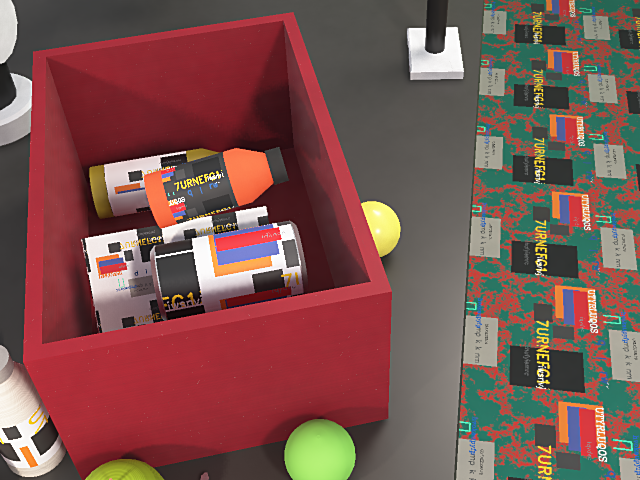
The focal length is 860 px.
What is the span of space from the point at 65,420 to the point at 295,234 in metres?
0.228

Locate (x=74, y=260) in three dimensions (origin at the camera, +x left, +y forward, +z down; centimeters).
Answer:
(22.5, 79.0, 1.9)

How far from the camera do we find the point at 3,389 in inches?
25.43

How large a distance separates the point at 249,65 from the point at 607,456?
111.2 cm

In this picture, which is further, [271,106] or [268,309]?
[271,106]

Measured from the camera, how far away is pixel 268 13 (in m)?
1.188

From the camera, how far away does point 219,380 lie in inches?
25.63

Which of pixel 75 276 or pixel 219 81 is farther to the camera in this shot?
pixel 219 81

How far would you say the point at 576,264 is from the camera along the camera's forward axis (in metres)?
1.944

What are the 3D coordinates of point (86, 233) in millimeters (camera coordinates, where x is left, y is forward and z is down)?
(241, 891, -7)

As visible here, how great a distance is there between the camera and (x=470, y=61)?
1.092 meters

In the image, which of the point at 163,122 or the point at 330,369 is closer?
the point at 330,369

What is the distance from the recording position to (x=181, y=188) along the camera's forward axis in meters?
0.714

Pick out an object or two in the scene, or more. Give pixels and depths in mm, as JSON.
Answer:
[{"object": "bottle", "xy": [212, 184], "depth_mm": 714}, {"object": "ball", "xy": [319, 451], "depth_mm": 662}]

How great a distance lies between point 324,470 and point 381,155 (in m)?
0.422

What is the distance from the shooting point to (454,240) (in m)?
0.881

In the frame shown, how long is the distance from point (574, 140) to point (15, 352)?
1750mm

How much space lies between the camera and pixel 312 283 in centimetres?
84.6
